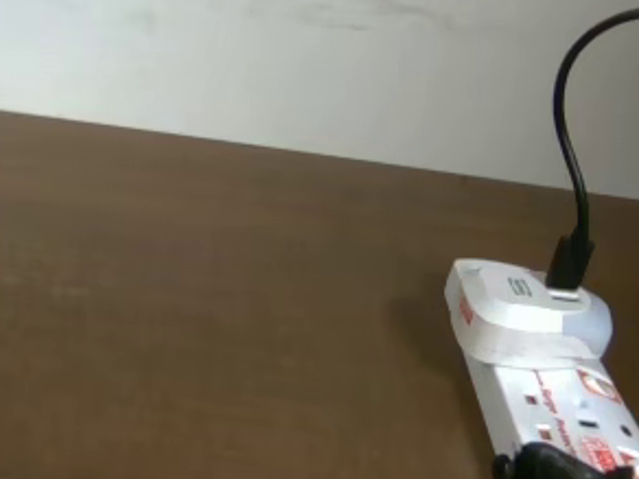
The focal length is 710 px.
how far away is pixel x=33, y=29 from the camera in this shot
I need it in cm. Format: JSON
Answer:
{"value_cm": 56.2}
camera to pixel x=117, y=141 distance pls
I need it in cm. Format: JSON
Answer:
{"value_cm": 58.5}
Find the depth of pixel x=303, y=222. I need it in cm. Format: JSON
Answer:
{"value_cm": 53.0}
Give me the direct distance from pixel x=248, y=322 to pixel x=570, y=3. I need it in cm. Format: JSON
Answer:
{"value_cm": 37.8}
Compared with pixel x=570, y=3, is pixel x=248, y=322 closer to the camera? Format: JSON
Answer:
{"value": true}
which is nearer, pixel x=27, y=329 or pixel x=314, y=31
Format: JSON
Answer:
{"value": "pixel x=27, y=329"}
Give an estimate of the distance between pixel x=117, y=141 and pixel x=314, y=31. I need it in cm. Format: JSON
Answer:
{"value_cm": 18.7}
